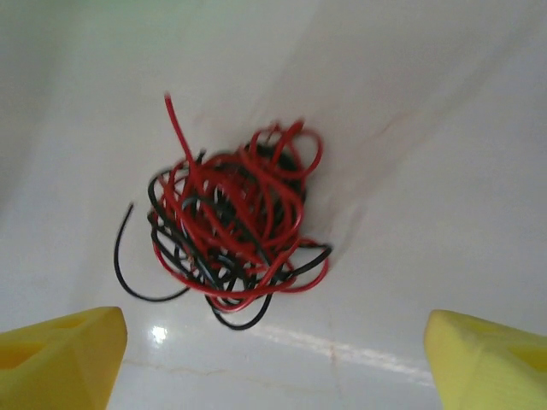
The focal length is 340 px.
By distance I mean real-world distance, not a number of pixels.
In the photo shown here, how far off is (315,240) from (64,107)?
0.815 ft

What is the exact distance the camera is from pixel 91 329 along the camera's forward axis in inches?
3.09

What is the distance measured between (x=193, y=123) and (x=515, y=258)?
0.212 meters

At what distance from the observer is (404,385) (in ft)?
0.617

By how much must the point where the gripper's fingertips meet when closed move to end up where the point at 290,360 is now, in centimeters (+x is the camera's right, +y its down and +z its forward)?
(1.0, 6.5, 12.0)

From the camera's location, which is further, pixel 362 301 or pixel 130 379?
pixel 130 379

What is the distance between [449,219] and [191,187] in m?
0.142

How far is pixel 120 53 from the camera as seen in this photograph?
0.875ft

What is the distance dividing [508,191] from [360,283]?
0.300 feet

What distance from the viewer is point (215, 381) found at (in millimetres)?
234

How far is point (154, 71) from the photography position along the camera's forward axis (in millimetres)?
254

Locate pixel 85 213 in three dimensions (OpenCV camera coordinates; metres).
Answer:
(-0.156, 0.007, 0.280)

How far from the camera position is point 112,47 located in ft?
0.886

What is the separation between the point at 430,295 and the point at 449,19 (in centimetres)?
15.1

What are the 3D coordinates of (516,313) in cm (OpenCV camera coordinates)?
(12.4, 5.5, 16.9)

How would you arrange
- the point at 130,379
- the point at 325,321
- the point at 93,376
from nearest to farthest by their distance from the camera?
the point at 93,376
the point at 325,321
the point at 130,379

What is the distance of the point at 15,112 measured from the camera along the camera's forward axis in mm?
314

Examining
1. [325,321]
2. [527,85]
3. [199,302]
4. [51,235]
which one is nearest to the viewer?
[527,85]

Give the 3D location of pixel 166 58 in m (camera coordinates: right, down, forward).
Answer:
(-0.079, -0.110, 0.250)

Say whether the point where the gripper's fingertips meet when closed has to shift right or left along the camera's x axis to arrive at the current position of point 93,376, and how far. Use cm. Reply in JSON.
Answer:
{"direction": "left", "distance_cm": 4.4}

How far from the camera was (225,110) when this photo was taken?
0.231 m

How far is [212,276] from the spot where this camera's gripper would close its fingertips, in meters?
0.091

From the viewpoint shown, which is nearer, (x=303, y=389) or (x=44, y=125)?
(x=303, y=389)

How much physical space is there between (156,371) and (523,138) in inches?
11.03

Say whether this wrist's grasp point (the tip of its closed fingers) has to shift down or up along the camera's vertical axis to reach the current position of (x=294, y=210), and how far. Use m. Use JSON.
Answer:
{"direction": "up", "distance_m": 0.030}

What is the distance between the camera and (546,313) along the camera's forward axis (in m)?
0.164

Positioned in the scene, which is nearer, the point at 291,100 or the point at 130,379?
the point at 291,100
